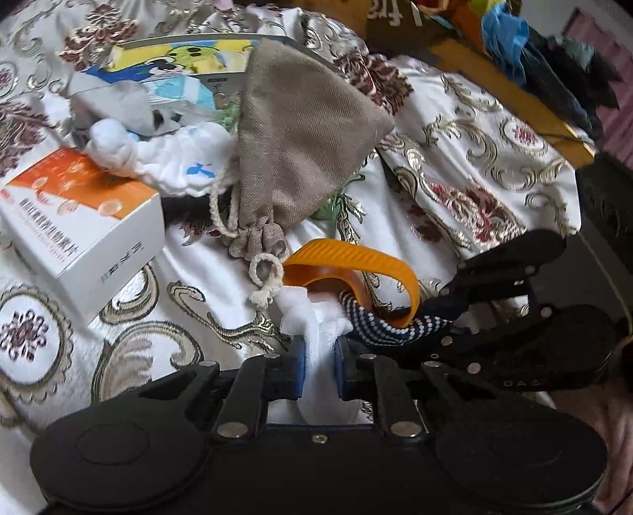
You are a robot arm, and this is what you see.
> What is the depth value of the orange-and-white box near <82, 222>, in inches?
4.6in.
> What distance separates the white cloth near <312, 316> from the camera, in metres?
0.155m.
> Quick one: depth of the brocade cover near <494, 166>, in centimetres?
36.6cm.
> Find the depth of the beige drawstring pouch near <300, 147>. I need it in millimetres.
181mm.
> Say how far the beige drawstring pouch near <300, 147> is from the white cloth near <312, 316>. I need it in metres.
0.109m.
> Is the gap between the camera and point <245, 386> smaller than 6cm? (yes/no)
No.
